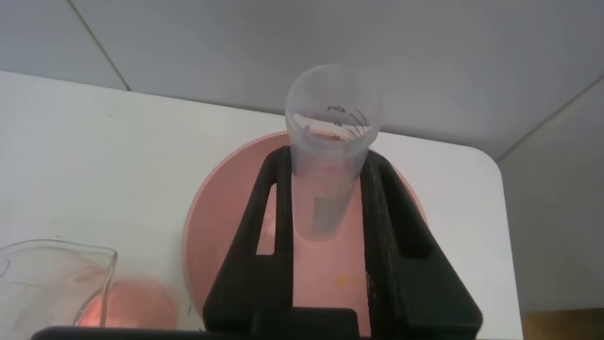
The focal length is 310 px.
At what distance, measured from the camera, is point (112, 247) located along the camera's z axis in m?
0.250

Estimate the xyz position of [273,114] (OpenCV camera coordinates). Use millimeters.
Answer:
(-27, -60, 316)

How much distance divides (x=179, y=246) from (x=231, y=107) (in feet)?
0.488

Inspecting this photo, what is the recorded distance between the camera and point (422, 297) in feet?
0.226

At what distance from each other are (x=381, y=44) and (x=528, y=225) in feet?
1.129

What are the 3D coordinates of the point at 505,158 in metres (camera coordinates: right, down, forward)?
(0.212, -0.016, 0.313)

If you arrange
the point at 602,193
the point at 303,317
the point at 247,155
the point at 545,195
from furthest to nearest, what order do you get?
the point at 545,195 → the point at 602,193 → the point at 247,155 → the point at 303,317

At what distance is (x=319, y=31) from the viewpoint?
0.223 metres

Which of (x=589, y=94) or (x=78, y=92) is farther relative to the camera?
(x=78, y=92)

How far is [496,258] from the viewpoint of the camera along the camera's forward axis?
0.840 ft

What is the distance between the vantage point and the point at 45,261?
244 millimetres

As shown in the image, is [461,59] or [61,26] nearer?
[461,59]

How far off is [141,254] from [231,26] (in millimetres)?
194

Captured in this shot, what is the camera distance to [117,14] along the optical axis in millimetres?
240

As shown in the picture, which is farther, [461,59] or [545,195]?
[545,195]

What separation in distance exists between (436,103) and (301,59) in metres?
0.122

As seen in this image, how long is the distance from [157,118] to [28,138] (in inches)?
4.82

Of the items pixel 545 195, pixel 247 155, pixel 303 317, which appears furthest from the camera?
pixel 545 195

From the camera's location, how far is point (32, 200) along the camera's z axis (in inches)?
10.49

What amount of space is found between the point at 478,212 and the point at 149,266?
286 millimetres

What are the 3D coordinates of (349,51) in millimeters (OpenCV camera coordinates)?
(38, -93, 233)

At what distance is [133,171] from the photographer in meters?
0.282

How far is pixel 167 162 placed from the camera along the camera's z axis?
288 millimetres
